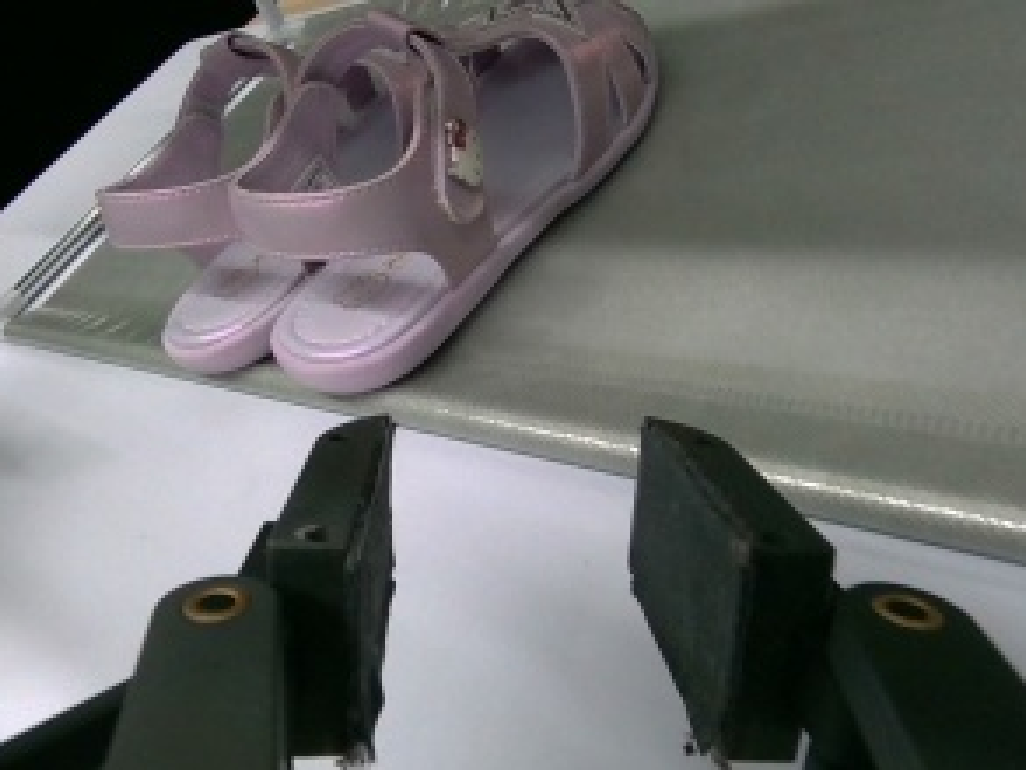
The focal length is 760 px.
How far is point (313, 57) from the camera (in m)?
0.22
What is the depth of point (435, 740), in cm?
15.1
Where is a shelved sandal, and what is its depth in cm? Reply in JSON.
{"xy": [537, 85], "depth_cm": 28.2}
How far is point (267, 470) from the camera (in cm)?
22.6
